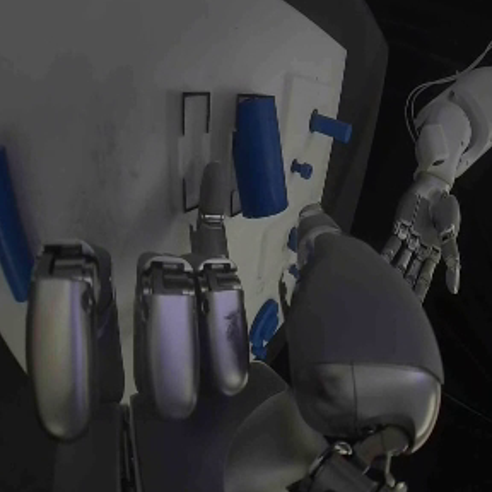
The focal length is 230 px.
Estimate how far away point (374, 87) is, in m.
0.461
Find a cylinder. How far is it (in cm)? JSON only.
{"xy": [258, 154], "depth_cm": 13.9}
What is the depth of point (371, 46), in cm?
36.7
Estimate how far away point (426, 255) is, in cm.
28.4
